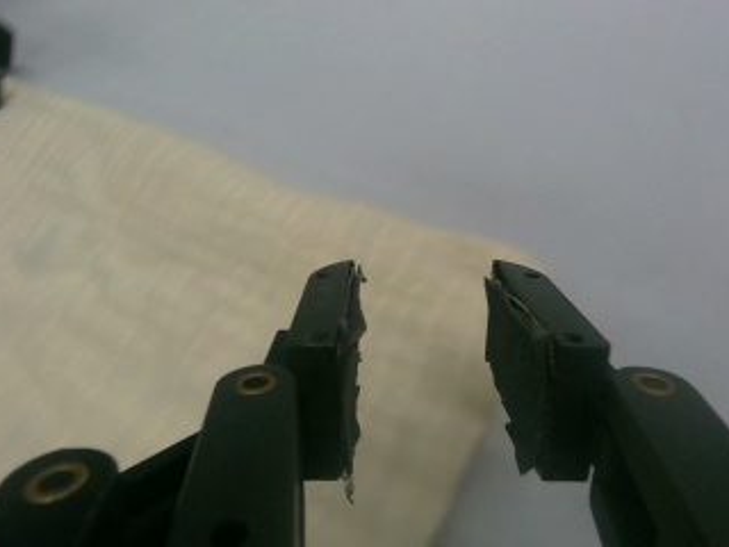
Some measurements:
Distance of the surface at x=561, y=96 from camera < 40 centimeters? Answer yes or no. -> yes
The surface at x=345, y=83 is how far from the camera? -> 21.9 centimeters
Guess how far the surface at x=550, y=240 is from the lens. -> 16.0 centimeters
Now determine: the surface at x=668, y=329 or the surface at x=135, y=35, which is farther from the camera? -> the surface at x=135, y=35
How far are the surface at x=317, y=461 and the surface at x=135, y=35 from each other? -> 27.3 centimeters
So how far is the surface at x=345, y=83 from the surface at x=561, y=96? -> 9.2 centimeters
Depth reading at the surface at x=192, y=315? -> 16.1 centimeters
